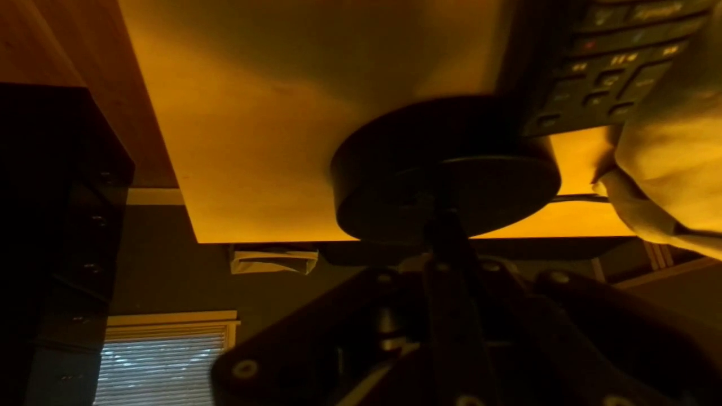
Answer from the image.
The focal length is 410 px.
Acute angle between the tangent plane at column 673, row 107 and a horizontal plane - 59 deg
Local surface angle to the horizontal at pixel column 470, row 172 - 3 deg
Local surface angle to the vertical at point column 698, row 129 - 54 deg
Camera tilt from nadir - 68 deg
